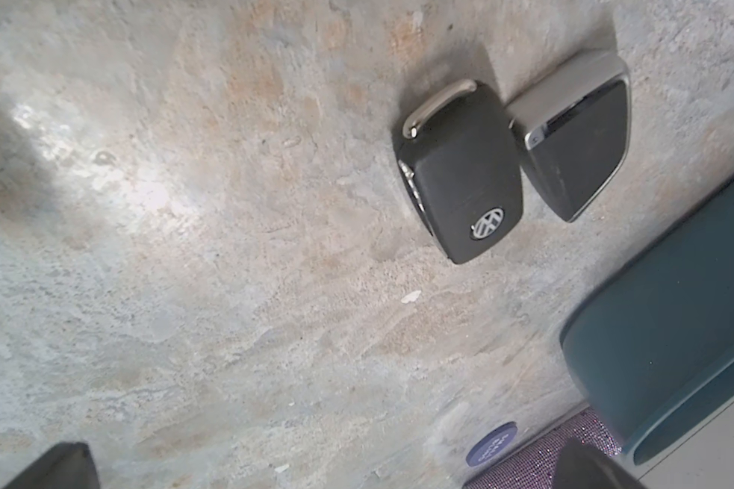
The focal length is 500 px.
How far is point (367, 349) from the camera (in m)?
0.210
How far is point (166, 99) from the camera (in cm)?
10.6
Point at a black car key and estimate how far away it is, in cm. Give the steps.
Pixel: (459, 169)
Edge pixels: (408, 193), (514, 149)
Span in pixels = sqrt((514 - 408)**2 + (193 - 149)**2) = 115 px
True span ~ 3.4 cm
Distance = focal length * true span / span in pixels = 500 * 3.4 / 115 = 14.8 cm
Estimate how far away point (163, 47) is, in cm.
9.9
